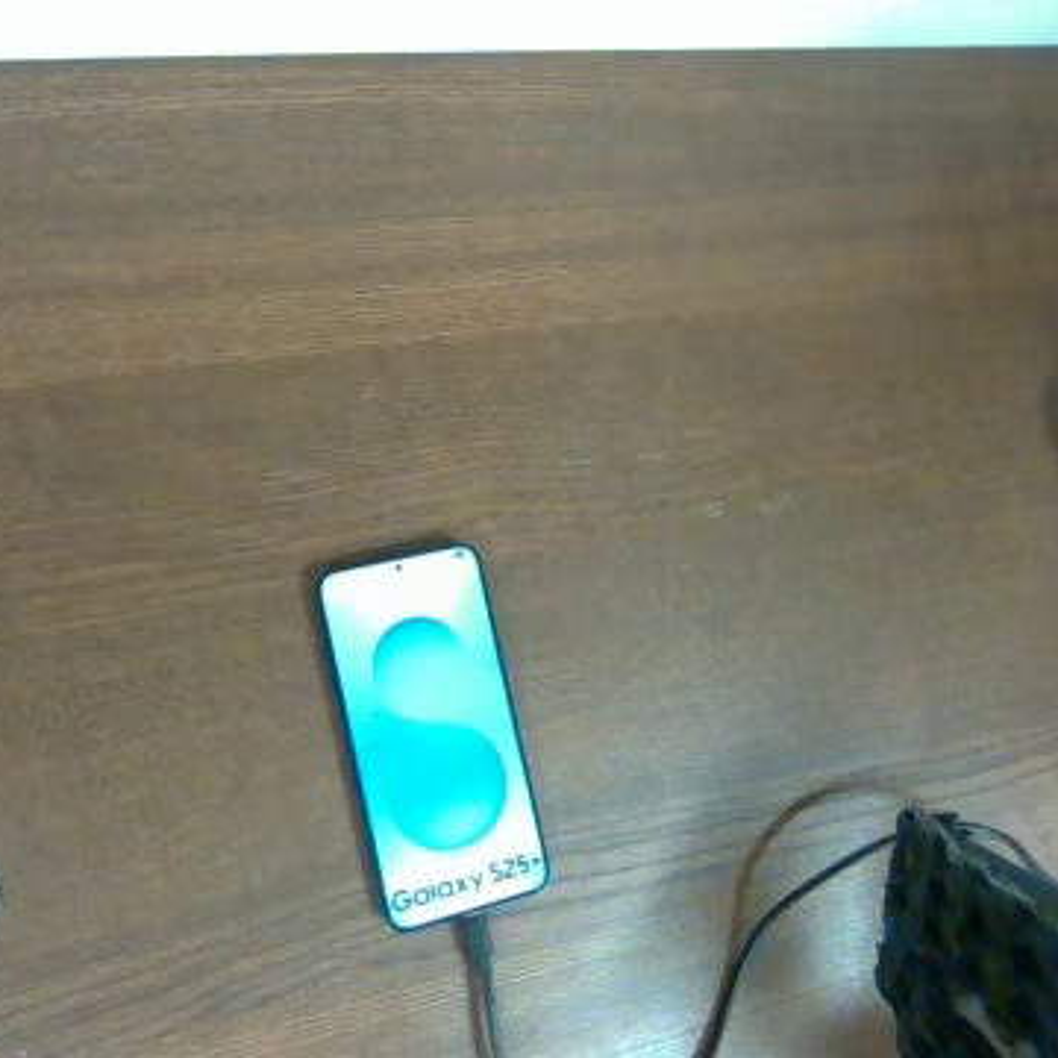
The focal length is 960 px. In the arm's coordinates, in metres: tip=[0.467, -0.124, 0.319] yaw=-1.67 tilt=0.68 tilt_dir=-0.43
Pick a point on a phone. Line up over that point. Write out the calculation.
Phone: at (433, 733)
Where the gripper would land: (251, 742)
Offset right in the picture ≈ 0.078 m
Offset up in the picture ≈ 0.005 m
Picture right, in the arm's axes = (cos(yaw), sin(yaw)) = (cos(-1.67), sin(-1.67)) = (-0.099, -0.995)
Picture up, in the arm's axes = (-sin(yaw), cos(yaw)) = (0.995, -0.099)
Move = offset right · picture right + offset up · picture up = 0.078 · (-0.099, -0.995) + 0.005 · (0.995, -0.099) = (-0.003, -0.078) m
Target = tip + move = (0.467, -0.124) + (-0.003, -0.078) = (0.464, -0.202) m
Length of the move = √((-0.003)² + (-0.078)²) = 0.078 m
Lined up before moving (within 0.02 m)? 0.078 ≥ 0.02, so no
